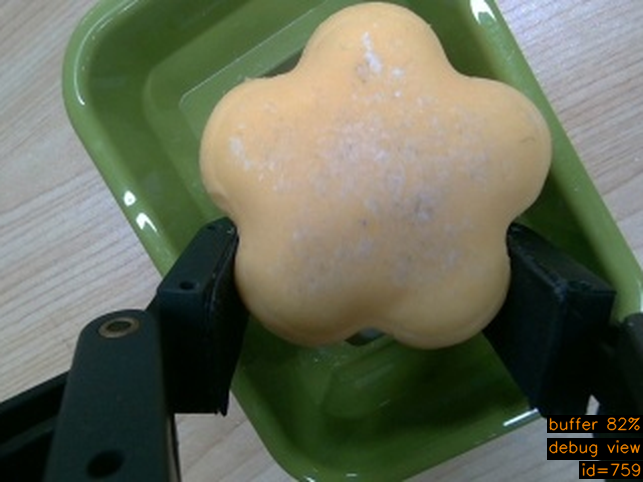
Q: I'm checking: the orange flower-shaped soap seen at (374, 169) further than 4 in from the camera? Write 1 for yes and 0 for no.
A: 0
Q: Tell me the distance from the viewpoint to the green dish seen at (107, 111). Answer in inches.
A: 4.0
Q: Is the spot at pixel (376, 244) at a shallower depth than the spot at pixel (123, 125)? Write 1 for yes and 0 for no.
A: 1
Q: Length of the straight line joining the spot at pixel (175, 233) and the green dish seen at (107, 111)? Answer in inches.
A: 1.3
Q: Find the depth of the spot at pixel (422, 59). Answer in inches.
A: 3.0
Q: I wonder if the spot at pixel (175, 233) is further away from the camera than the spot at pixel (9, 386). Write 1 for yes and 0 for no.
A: 0
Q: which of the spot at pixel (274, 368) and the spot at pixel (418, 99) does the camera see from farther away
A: spot at pixel (274, 368)
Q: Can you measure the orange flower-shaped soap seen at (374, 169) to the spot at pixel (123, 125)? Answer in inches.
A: 2.7
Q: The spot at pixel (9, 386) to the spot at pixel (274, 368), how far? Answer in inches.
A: 4.2
